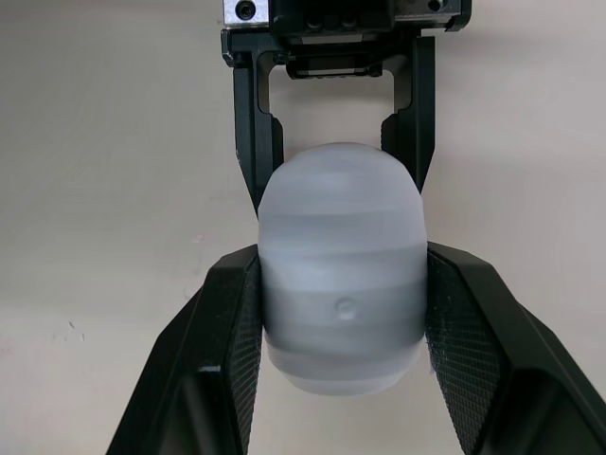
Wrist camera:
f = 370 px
**Question:** Is it point x=325, y=63 or point x=369, y=391 that's farther from the camera?
**Answer:** Point x=325, y=63

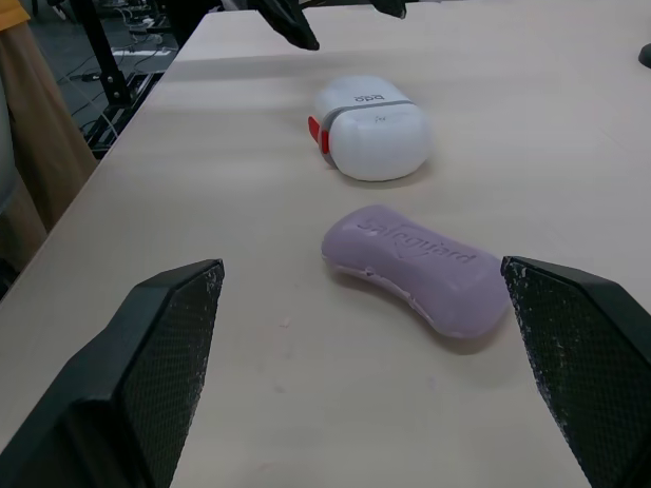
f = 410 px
**Question:** Is it point x=421, y=261 or point x=172, y=334 that's farther from the camera?
**Answer:** Point x=421, y=261

